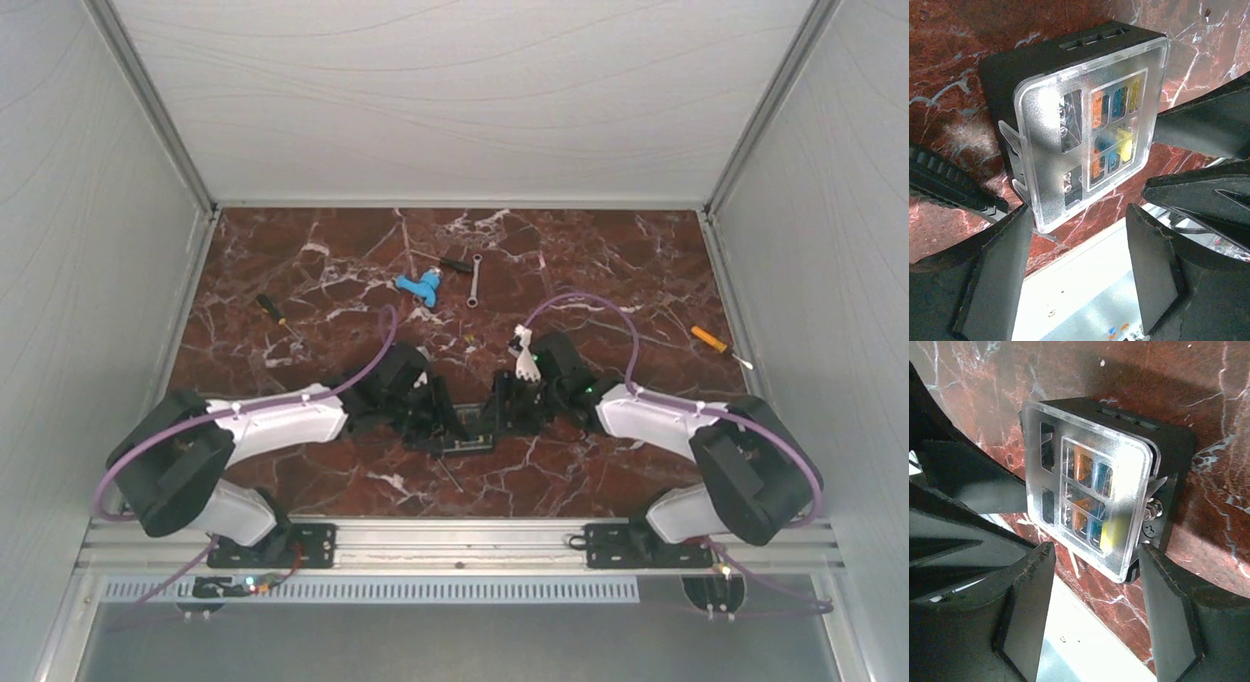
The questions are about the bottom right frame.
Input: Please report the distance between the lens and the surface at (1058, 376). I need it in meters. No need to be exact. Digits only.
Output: 0.19
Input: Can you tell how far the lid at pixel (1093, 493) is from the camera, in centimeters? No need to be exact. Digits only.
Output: 15
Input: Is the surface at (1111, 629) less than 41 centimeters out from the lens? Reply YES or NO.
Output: YES
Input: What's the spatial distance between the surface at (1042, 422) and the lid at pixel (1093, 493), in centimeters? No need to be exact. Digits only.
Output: 5
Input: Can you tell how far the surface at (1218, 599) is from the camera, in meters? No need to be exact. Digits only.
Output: 0.07
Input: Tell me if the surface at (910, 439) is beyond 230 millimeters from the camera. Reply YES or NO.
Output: NO
